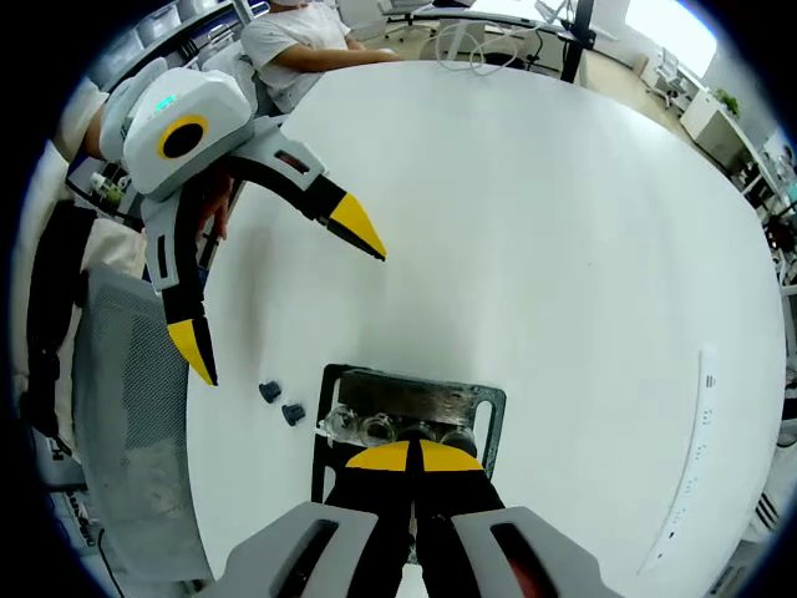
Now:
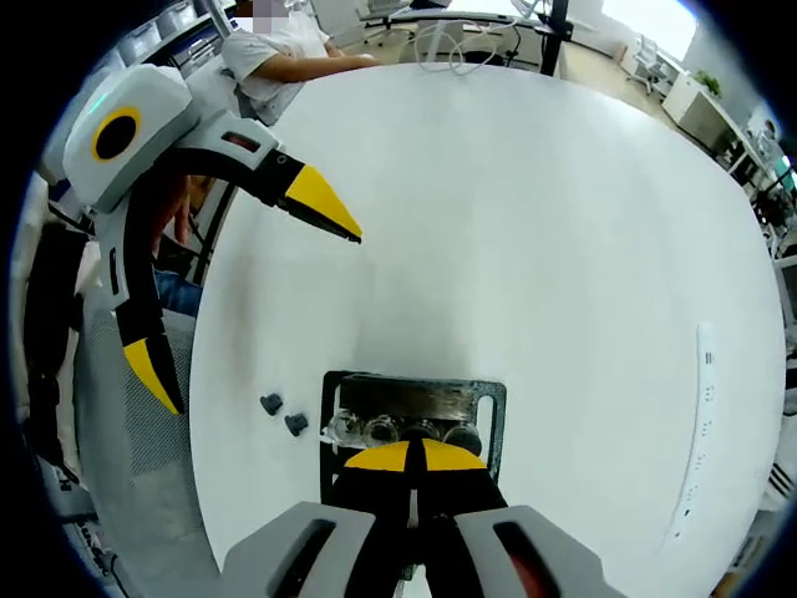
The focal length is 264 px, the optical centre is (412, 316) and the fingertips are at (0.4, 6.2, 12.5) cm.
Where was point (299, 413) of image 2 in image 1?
[297, 403]
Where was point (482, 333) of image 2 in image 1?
[485, 339]
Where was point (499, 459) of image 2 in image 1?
[493, 463]
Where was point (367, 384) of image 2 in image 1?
[368, 381]
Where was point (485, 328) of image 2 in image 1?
[488, 334]
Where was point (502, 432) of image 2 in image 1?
[498, 438]
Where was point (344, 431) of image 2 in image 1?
[340, 426]
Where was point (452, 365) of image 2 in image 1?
[453, 368]
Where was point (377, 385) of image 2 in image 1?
[378, 383]
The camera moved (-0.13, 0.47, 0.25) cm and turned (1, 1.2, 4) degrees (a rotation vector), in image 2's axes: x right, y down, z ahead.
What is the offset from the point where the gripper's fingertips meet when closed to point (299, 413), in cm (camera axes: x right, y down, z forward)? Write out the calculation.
In image 1: (297, 403)
Lens distortion: too large to triangulate
Depth ≈ 19.1 cm
Right of the camera ≈ -9.1 cm
Down from the camera ≈ 7.9 cm
Offset = (right, down, depth) − fingertips = (-9.1, 7.9, 19.1) − (0.4, 6.2, 12.5) = (-9.5, 1.7, 6.6) cm
Between the fingers? no
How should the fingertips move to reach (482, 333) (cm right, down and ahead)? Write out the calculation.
In image 1: (485, 339)
Lens distortion: small
Without the rotation = (485, 339) rotated by (-1, -1.2, -4) degrees = (481, 339)
Parallax in y = 339 − 333 = 6 px, too small to triangulate
Depth ≈ 19.1 cm
Right of the camera = (x − centre x) × depth ÷ focal length = (482 − 412) × 19.1 ÷ 264 = 5.1 cm
Down from the camera = (y − centre y) × depth ÷ focal length = (333 − 316) × 19.1 ÷ 264 = 1.2 cm
Offset = (right, down, depth) − fingertips = (5.1, 1.2, 19.1) − (0.4, 6.2, 12.5) = (4.7, -5.0, 6.6) cm
Between the fingers? no
